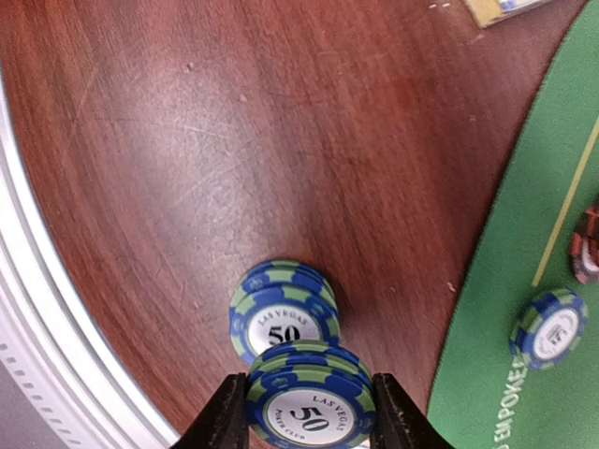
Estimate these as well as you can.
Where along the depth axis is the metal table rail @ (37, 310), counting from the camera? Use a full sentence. The metal table rail @ (37, 310) sits 129 mm from the camera.
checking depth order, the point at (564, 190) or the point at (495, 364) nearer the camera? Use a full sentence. The point at (564, 190) and the point at (495, 364) differ in depth, and the closer of them is the point at (564, 190).
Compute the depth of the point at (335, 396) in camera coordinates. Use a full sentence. The camera's distance to the point at (335, 396) comes out to 78 mm.
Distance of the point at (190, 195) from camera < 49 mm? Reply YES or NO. NO
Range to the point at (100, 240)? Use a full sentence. Relative to the camera, the point at (100, 240) sits at a depth of 117 mm.
